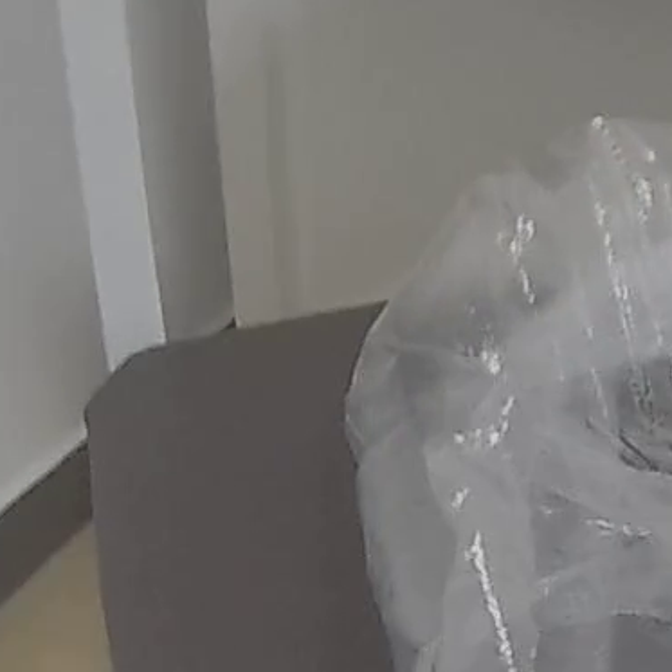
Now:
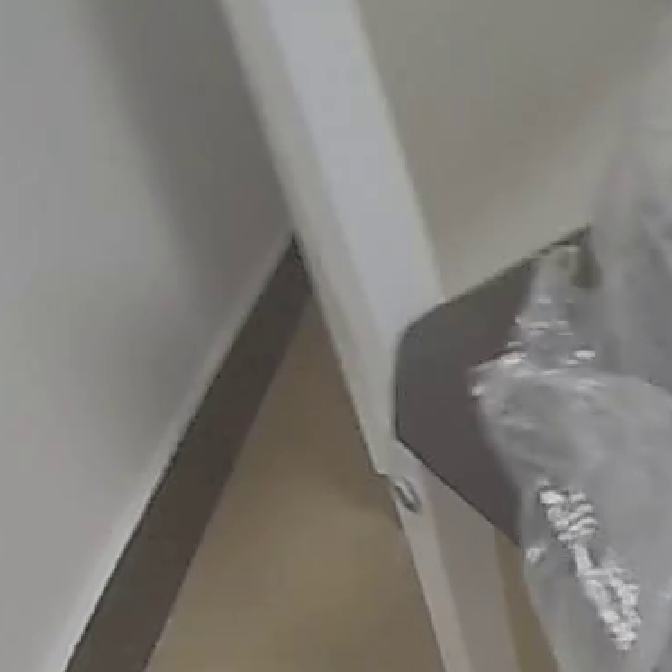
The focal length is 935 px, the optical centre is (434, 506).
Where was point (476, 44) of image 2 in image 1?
[394, 168]
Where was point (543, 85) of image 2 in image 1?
[439, 216]
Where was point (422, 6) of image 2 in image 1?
[359, 126]
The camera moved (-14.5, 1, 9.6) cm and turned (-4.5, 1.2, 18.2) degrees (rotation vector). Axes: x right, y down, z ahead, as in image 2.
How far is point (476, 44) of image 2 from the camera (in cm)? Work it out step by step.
In image 1: (394, 168)
Lens distortion: too large to triangulate
Estimated depth ≈ 51.3 cm
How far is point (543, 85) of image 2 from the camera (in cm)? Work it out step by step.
In image 1: (439, 216)
Lens distortion: too large to triangulate
Estimated depth ≈ 52.4 cm
